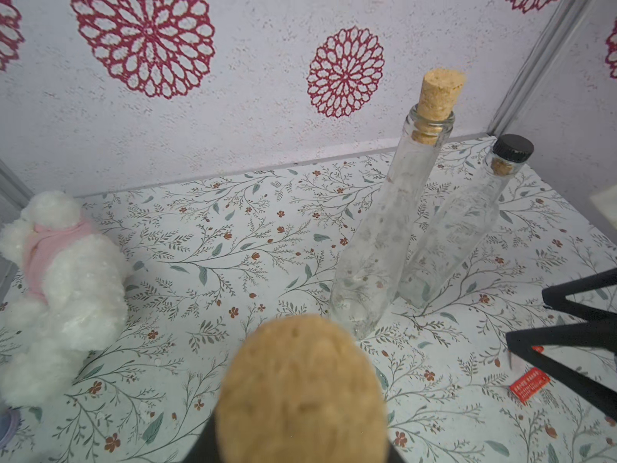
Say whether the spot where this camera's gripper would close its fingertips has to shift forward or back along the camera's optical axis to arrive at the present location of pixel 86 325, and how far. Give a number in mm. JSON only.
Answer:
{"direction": "forward", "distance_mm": 193}

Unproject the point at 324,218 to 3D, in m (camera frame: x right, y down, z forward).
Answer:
(0.029, -0.024, 0.536)

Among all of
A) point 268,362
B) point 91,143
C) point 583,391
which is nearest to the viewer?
point 268,362

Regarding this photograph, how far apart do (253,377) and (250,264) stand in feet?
1.354

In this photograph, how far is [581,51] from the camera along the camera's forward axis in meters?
0.549

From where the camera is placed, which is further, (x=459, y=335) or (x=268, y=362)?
(x=459, y=335)

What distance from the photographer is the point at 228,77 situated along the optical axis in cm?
49.8

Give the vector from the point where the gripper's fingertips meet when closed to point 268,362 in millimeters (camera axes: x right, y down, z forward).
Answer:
(-6, -16, -25)

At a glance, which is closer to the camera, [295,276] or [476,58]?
[295,276]

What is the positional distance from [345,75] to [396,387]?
0.556 m

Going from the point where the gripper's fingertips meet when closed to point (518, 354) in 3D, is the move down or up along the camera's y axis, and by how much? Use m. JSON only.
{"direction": "down", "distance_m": 0.044}

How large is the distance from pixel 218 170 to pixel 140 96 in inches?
8.32

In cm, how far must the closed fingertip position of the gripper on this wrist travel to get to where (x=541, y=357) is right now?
21.5

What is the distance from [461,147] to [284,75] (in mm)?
476

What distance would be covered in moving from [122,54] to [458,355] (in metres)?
0.706

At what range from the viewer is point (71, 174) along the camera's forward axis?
54.6 centimetres

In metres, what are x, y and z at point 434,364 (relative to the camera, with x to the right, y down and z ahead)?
(0.181, 0.181, 0.386)

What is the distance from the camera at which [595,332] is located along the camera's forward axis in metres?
0.185

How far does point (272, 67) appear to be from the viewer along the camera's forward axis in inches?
19.98

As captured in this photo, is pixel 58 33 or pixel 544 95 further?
pixel 544 95

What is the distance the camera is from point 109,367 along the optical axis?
0.365m

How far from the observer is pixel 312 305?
429 mm

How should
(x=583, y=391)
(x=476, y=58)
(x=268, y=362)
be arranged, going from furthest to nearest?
(x=476, y=58) > (x=583, y=391) > (x=268, y=362)

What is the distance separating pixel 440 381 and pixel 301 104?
54.6 cm

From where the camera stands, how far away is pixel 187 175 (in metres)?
0.625

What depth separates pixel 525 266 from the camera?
19.19 inches

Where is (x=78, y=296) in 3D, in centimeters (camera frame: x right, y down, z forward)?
(-28.2, 7.4, 30.2)
